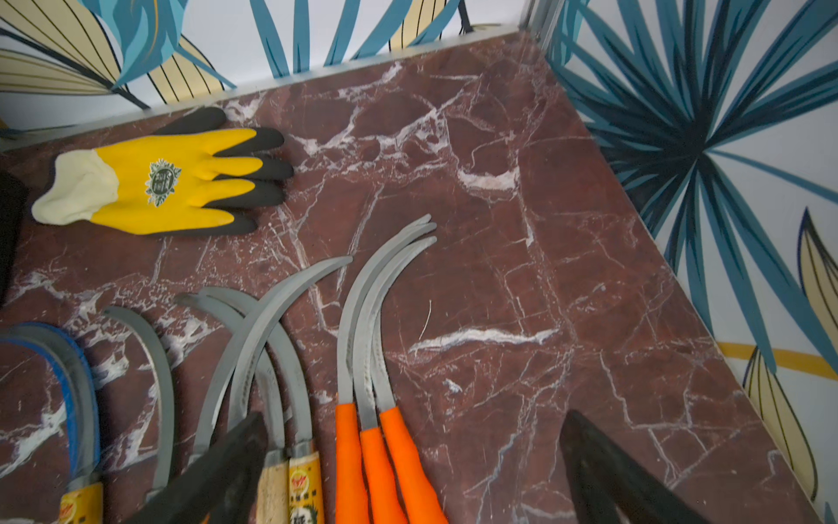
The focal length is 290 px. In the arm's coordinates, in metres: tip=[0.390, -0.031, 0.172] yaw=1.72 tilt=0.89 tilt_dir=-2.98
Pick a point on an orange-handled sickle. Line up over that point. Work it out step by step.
Orange-handled sickle: at (350, 505)
Where the gripper would land: (416, 410)
Error right in the image ≈ -0.046 m
Error up in the image ≈ -0.056 m
Image right, in the arm's axes = (cos(yaw), sin(yaw)) = (cos(1.72), sin(1.72)) = (-0.149, 0.989)
Image up, in the arm's axes = (-sin(yaw), cos(yaw)) = (-0.989, -0.149)
Move = error right × image right + error up × image up = -0.046 × (-0.149, 0.989) + (-0.056) × (-0.989, -0.149) = (0.062, -0.037) m
New position = tip + move = (0.390, -0.031) + (0.062, -0.037) = (0.452, -0.068) m
Length of the move = √(0.062² + (-0.037)²) = 0.072 m
Lined up before the move (within 0.02 m)? 0.072 ≥ 0.02, so no
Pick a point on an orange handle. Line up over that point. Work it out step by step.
Orange handle: at (423, 508)
Where the gripper would land: (416, 410)
Error right in the image ≈ 0.005 m
Error up in the image ≈ -0.056 m
Image right, in the arm's axes = (cos(yaw), sin(yaw)) = (cos(1.72), sin(1.72)) = (-0.149, 0.989)
Image up, in the arm's axes = (-sin(yaw), cos(yaw)) = (-0.989, -0.149)
Move = error right × image right + error up × image up = 0.005 × (-0.149, 0.989) + (-0.056) × (-0.989, -0.149) = (0.055, 0.013) m
New position = tip + move = (0.390, -0.031) + (0.055, 0.013) = (0.445, -0.018) m
Length of the move = √(0.055² + 0.013²) = 0.057 m
Lined up before the move (within 0.02 m)? 0.057 ≥ 0.02, so no
